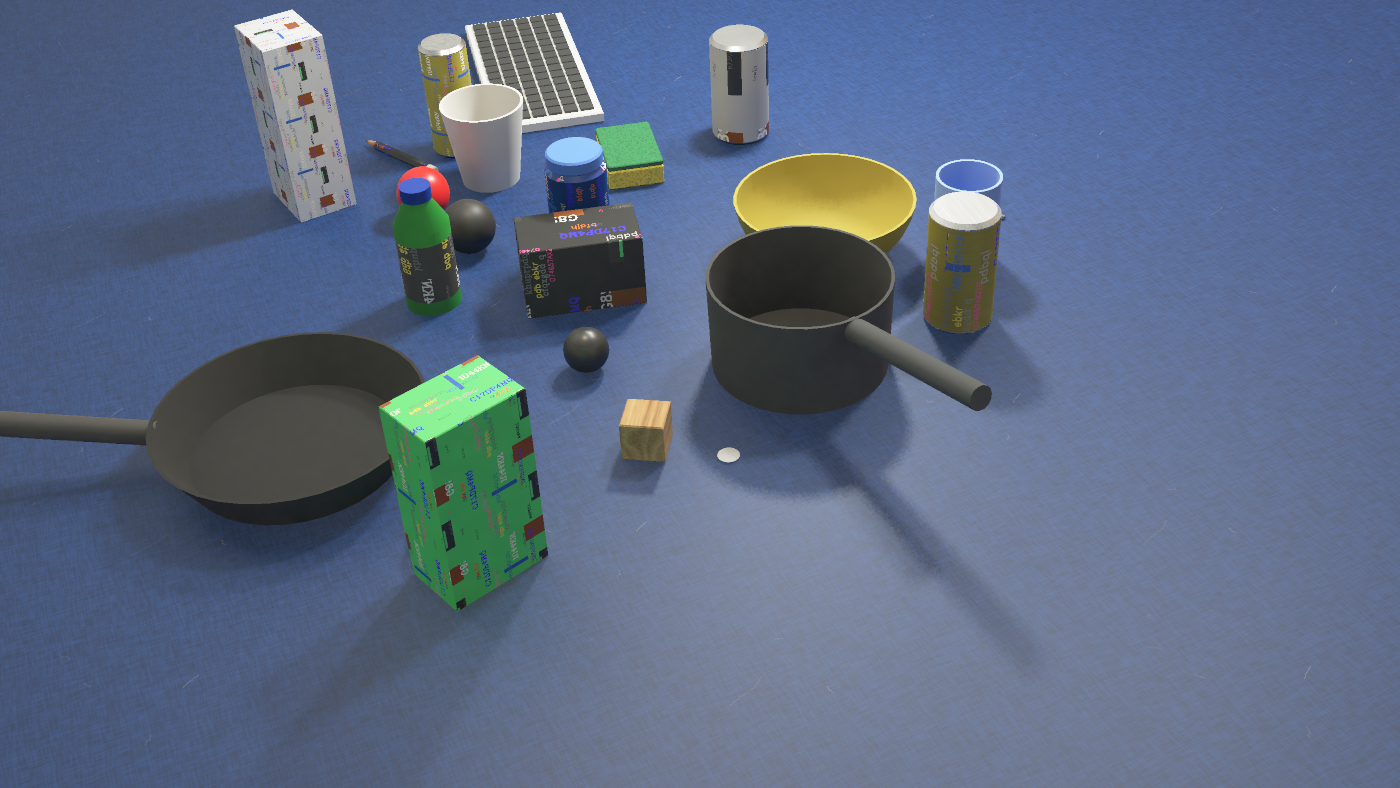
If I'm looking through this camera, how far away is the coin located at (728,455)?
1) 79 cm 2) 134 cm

2

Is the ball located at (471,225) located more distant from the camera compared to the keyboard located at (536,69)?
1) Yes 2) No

2

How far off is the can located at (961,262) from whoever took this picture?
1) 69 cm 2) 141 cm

2

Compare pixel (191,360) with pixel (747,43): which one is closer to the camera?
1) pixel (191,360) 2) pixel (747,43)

1

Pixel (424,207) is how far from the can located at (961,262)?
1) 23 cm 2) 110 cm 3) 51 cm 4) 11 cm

3

